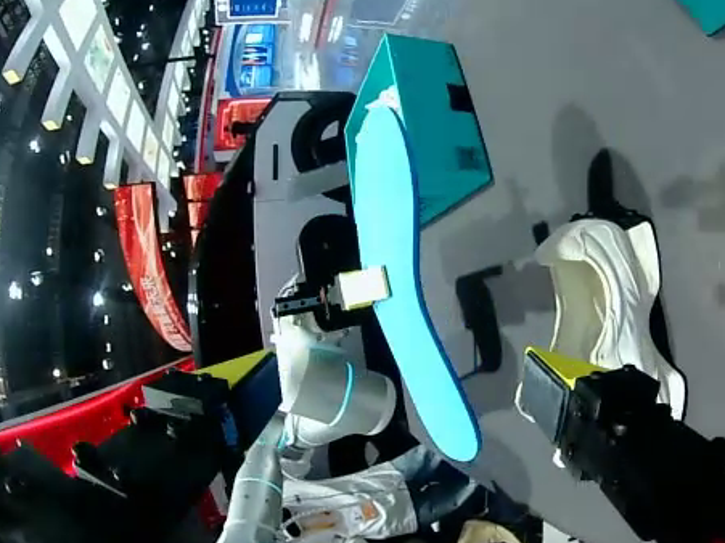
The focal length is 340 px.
> Tell me the distance from the viewpoint to the sneaker at 611,294. In millimeters, please. Digits only.
227
> Tell me the distance from the camera to point 396,489. In millimeters, please. Digits only.
1230
> What distance separates the insole at 409,285 from the camera in millimeters? Digits only.
205
> Is it the case that point 433,513 lies farther from the camera than point 127,265? True or false?
False.
> Need the camera-distance difference: point 143,301 minus point 653,143. In millimeters, please. Digits only.
5533
> How far back from the lens is point 385,45 in millimeters? Digits only.
531
